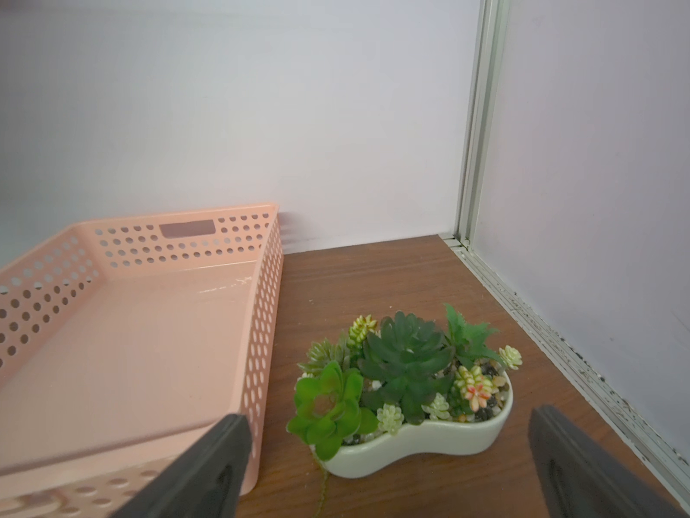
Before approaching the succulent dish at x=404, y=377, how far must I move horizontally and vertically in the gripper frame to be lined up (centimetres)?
right: 2, down: 6
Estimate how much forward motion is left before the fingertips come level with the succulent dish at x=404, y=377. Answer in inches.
3
